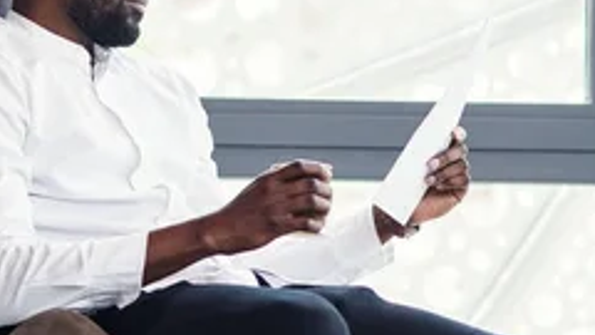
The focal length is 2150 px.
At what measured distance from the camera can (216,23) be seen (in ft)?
11.8

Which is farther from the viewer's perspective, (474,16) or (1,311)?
(474,16)

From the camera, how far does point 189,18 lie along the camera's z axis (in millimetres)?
3612

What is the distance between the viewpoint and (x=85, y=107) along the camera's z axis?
2762mm

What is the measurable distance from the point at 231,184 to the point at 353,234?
0.85m

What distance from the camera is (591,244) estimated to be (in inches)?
143

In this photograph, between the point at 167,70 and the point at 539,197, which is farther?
the point at 539,197

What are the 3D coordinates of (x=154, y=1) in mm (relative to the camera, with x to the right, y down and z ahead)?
(-240, -279, 3619)

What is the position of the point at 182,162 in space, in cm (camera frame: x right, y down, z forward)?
(-15, -1, 289)

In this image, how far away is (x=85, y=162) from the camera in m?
2.73

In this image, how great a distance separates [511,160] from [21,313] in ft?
4.26

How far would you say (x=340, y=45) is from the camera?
3632 millimetres

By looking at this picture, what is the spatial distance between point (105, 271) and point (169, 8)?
1204 millimetres

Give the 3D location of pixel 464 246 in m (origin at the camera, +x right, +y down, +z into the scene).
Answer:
(0.28, 0.14, 3.65)

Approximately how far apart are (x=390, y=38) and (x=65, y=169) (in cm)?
106

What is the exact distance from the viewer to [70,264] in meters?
2.46

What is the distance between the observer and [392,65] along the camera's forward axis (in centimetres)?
364

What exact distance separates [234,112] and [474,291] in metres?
0.52

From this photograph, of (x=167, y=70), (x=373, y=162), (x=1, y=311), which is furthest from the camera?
(x=373, y=162)

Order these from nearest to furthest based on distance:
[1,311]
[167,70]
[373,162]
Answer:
[1,311] < [167,70] < [373,162]

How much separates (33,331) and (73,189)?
12.3 inches

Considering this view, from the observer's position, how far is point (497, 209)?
3.64 m

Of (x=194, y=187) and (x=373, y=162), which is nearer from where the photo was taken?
(x=194, y=187)
